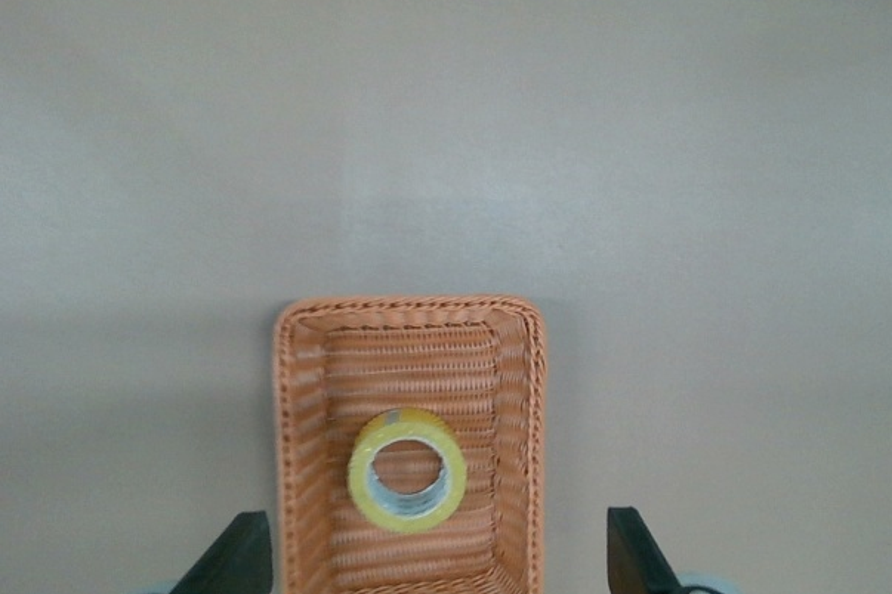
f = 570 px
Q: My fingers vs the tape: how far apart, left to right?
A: left by 6.4 cm
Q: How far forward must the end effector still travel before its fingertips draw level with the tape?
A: roughly 37.0 cm
